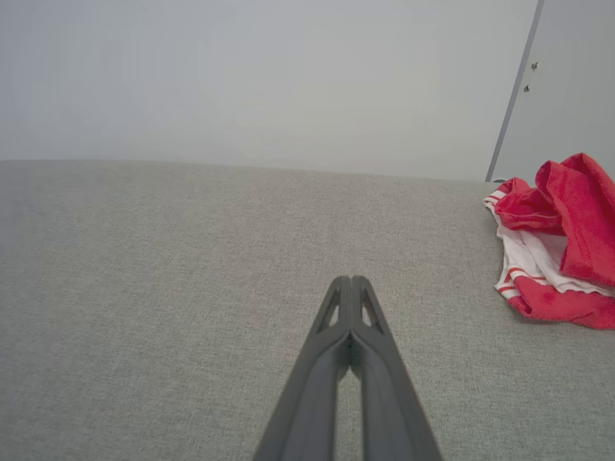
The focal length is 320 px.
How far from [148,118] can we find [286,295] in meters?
0.60

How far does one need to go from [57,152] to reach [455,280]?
0.90 meters

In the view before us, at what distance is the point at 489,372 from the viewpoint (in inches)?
7.42

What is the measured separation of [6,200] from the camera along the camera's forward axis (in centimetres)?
42.1

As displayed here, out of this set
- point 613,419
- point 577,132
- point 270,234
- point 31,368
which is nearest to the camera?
point 613,419

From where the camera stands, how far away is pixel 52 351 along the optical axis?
231 mm

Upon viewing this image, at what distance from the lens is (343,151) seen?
2.066 feet

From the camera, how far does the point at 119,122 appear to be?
0.70 metres

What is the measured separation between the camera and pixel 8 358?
0.755ft

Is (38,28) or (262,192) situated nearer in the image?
(262,192)

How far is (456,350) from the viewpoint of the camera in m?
0.20

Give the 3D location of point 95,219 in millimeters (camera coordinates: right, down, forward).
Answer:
(-220, -11, 354)

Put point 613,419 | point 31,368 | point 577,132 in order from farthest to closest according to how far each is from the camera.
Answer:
point 577,132
point 31,368
point 613,419

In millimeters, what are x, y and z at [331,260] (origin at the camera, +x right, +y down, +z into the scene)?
(21, 26, 276)

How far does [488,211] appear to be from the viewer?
33.5cm

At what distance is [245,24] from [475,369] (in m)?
0.59

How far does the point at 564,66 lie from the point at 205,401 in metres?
0.70

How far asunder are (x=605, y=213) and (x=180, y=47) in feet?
2.18

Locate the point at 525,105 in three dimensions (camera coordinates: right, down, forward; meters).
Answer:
(0.404, -0.234, 0.537)

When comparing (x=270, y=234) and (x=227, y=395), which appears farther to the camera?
(x=270, y=234)

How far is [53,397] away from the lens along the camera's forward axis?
20.6 cm

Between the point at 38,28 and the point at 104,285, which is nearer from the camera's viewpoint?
the point at 104,285

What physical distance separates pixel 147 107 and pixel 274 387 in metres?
0.65
